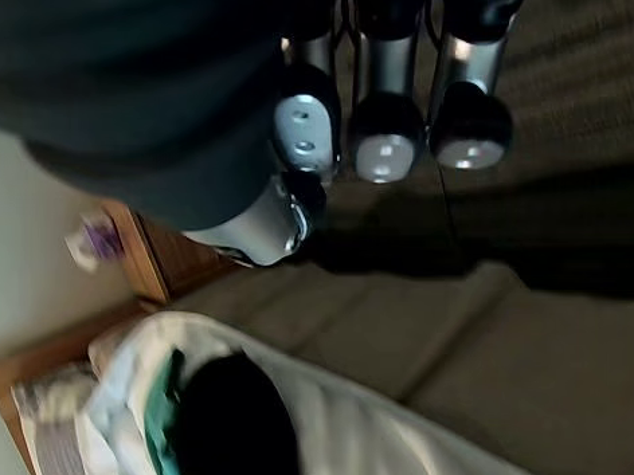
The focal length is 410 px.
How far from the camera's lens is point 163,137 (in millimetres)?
62

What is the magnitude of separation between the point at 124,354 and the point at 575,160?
0.68 metres

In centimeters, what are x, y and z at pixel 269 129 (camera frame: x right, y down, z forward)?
(-0.9, -2.1, 7.9)

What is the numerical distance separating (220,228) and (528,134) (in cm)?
51.6

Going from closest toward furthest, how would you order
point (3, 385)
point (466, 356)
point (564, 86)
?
point (466, 356), point (564, 86), point (3, 385)

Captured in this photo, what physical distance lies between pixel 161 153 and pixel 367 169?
0.200ft

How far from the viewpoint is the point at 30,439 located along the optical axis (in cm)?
83.9

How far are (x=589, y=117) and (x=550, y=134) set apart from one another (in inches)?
1.83

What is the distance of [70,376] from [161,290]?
24.5cm

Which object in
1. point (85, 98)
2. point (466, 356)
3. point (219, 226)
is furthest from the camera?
point (466, 356)

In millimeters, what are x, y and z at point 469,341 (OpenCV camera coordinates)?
(113, 77, 296)

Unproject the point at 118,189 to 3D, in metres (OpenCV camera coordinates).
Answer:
(-0.035, -0.009, 0.074)

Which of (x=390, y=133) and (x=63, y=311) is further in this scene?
(x=63, y=311)

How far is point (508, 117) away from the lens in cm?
9.4

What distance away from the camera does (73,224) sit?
1082mm

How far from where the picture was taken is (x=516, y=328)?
0.29 meters

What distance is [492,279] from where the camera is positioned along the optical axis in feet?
1.18

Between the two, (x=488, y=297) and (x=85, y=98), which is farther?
(x=488, y=297)

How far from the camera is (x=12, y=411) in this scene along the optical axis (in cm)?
95.4

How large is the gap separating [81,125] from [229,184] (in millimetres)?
26

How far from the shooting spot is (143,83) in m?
0.05

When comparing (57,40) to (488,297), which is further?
(488,297)

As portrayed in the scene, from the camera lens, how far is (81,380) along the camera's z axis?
852 millimetres
